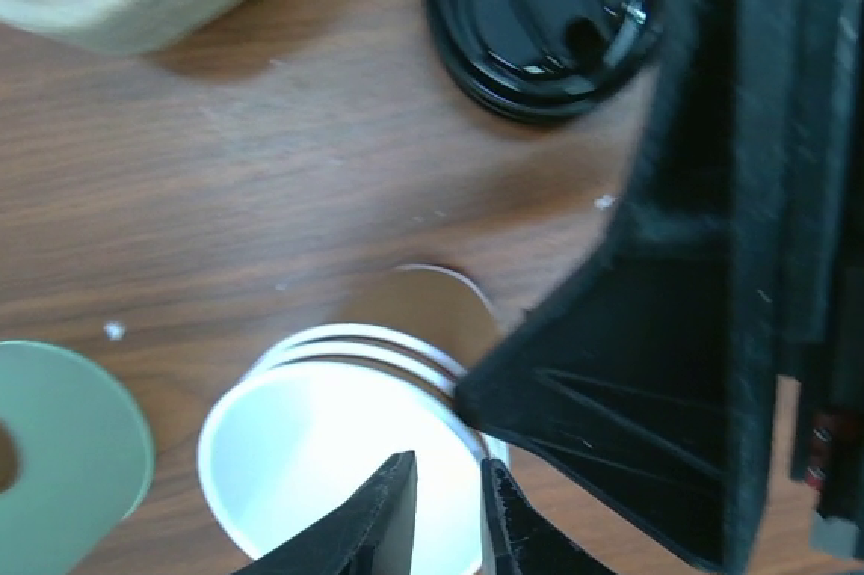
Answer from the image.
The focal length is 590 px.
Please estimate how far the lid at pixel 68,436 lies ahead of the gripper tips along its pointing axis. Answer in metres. 0.057 m.
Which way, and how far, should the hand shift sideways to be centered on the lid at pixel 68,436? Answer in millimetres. Left: 158 mm.
